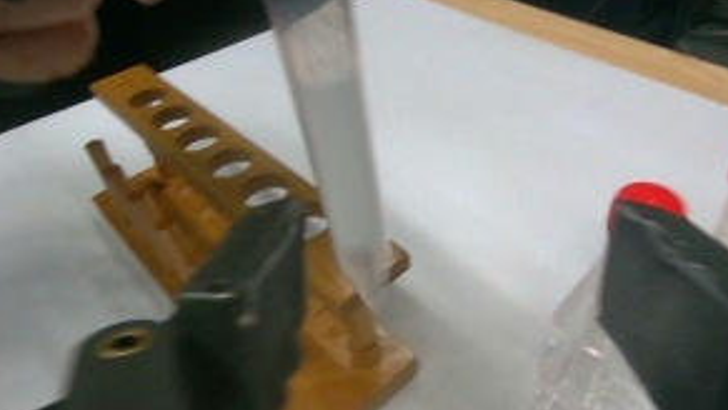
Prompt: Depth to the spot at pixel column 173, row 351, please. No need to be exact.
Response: 7 cm.

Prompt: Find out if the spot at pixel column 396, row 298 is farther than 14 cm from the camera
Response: Yes.

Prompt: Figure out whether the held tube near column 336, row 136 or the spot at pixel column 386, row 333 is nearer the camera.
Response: The held tube near column 336, row 136.

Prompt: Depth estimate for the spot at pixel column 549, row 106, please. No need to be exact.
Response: 43 cm.

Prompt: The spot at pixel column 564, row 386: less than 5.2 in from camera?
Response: No.

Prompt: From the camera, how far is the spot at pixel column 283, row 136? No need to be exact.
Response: 43 cm.

